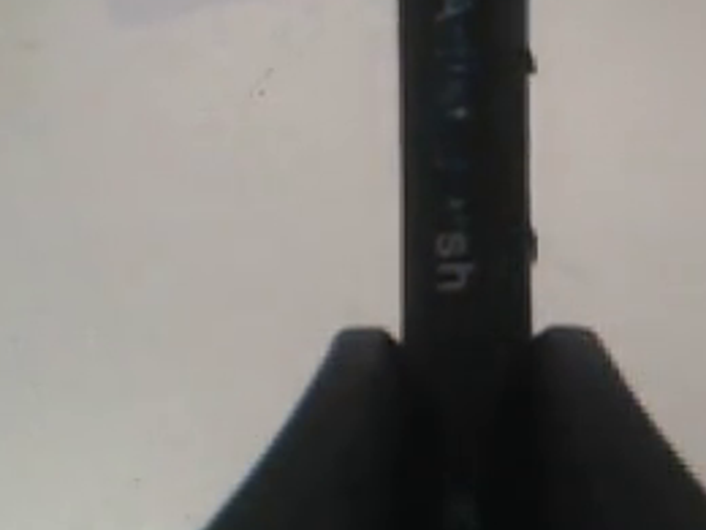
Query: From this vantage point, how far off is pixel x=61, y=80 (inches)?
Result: 8.9
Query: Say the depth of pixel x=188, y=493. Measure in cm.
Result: 28.0
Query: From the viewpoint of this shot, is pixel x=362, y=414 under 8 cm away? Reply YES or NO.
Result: NO
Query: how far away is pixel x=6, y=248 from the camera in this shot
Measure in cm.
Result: 24.7
